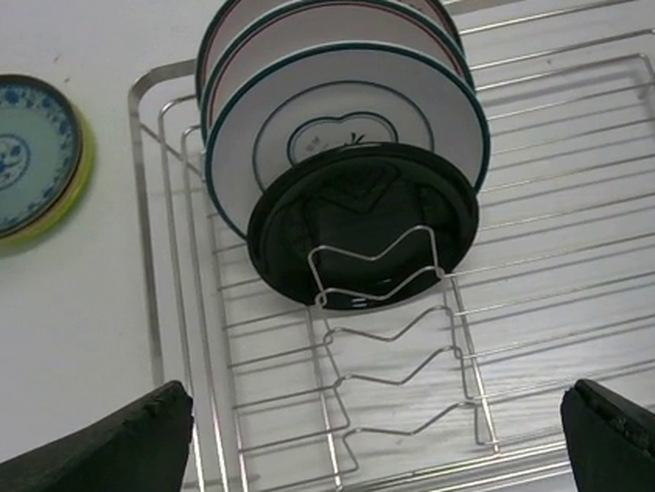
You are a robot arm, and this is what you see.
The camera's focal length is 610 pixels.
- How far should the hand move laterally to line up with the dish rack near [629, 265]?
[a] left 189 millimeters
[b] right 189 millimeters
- b
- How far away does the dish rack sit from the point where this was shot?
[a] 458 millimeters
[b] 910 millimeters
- a
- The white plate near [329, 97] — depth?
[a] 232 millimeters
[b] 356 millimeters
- b
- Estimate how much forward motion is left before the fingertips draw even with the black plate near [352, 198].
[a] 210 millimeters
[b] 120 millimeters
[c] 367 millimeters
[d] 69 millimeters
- a
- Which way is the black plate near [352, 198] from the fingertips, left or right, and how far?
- Left 14 millimeters.
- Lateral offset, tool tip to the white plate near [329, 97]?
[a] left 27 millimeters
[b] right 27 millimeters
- a
